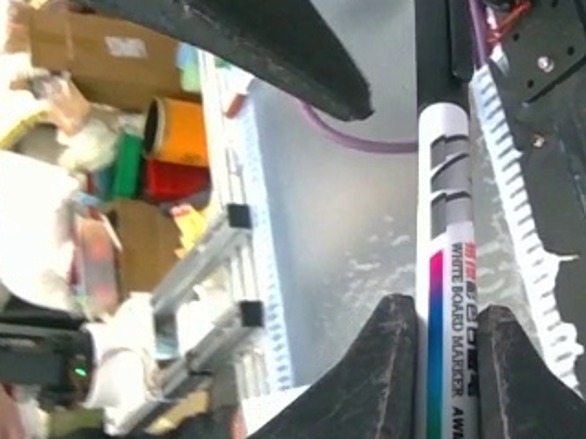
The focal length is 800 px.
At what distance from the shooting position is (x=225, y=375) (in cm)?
97.9

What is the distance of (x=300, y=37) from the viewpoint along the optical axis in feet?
0.608

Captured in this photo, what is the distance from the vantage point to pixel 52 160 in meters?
3.271

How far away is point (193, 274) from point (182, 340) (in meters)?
0.109

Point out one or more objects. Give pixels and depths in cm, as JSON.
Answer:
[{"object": "white whiteboard marker", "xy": [450, 234], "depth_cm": 13.5}]

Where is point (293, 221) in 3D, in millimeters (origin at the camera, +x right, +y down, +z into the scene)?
(3, 2, 837)

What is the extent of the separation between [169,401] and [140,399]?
0.117 ft

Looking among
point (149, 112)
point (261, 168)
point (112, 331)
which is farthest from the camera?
point (149, 112)

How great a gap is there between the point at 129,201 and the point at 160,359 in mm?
2031

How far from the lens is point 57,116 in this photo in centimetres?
312.8

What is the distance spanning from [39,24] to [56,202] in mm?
641

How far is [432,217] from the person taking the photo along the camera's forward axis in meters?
0.139

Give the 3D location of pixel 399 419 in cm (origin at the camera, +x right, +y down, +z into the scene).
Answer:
(1.3, 2.4, 9.4)

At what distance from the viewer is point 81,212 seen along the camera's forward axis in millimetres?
3122

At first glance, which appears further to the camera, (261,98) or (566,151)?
(261,98)

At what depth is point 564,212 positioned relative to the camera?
1.649ft

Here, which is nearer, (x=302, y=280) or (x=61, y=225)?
(x=302, y=280)

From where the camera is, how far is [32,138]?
3.345 metres
